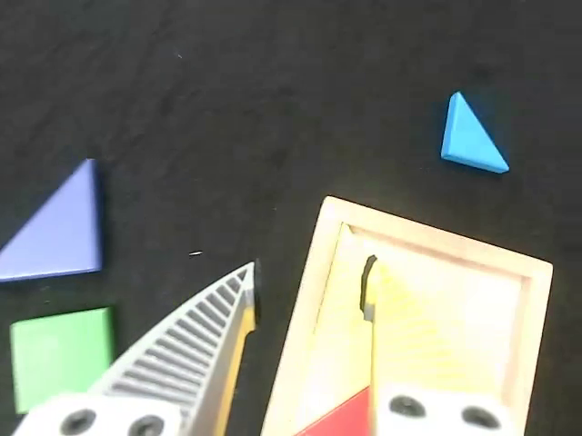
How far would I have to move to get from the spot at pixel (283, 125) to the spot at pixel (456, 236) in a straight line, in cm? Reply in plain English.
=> Taking depth into account, the spot at pixel (283, 125) and the spot at pixel (456, 236) are 9.8 cm apart.
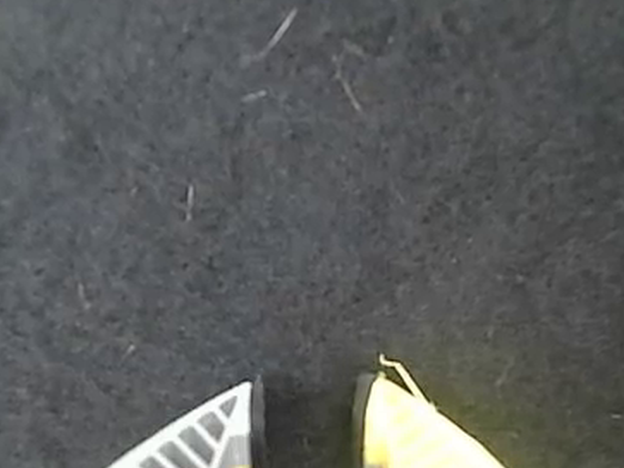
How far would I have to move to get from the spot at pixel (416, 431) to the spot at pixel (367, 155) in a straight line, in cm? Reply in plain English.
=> Taking depth into account, the spot at pixel (416, 431) and the spot at pixel (367, 155) are 3.8 cm apart.
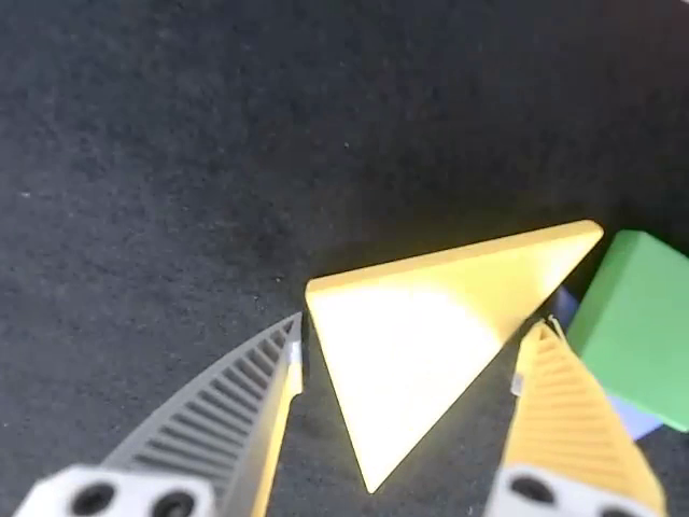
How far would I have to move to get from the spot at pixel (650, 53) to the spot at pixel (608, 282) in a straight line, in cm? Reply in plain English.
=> Taking depth into account, the spot at pixel (650, 53) and the spot at pixel (608, 282) are 4.7 cm apart.
